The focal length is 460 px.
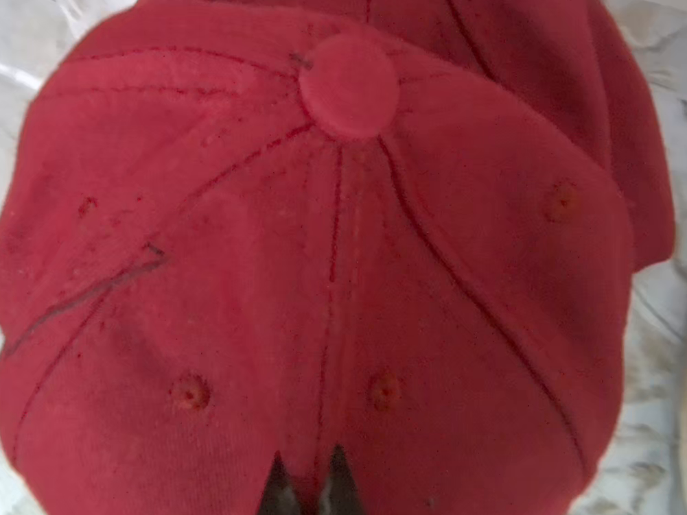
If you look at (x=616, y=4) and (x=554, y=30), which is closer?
(x=554, y=30)

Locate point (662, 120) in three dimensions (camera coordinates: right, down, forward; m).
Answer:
(0.120, -0.050, 0.180)

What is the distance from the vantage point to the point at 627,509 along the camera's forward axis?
0.591ft

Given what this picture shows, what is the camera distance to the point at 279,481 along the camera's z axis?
0.09 meters

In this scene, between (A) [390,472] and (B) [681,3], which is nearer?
(A) [390,472]

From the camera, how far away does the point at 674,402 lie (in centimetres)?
18.1

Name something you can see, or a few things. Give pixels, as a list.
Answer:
- dark red cap (303, 260)

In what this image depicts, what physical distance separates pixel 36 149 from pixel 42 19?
11.6 cm

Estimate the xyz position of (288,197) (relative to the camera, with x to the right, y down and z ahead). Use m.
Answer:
(-0.010, -0.011, 0.084)

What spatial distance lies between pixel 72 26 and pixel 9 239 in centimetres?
11.5

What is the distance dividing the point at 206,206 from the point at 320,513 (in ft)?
0.17

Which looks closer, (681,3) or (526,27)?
(526,27)

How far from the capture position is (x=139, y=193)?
0.286ft

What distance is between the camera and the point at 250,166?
84 millimetres

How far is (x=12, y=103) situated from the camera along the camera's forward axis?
171 mm

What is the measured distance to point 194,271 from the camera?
0.09m

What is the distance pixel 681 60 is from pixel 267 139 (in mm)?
181

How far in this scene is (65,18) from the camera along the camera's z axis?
0.564 ft
